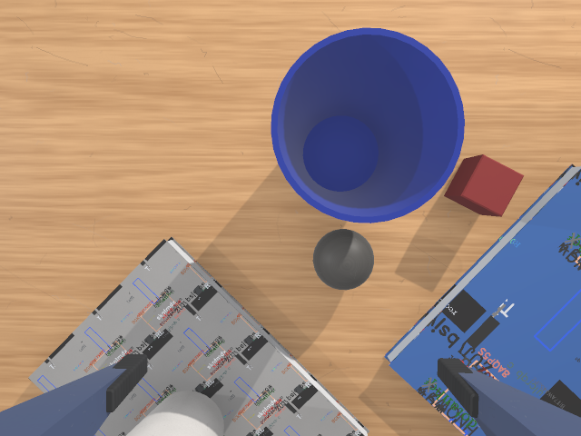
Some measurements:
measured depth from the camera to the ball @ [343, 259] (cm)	24.5
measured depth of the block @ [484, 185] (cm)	25.2
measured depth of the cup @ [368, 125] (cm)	27.6
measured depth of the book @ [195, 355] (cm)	27.7
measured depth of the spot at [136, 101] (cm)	28.4
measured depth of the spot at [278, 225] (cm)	28.7
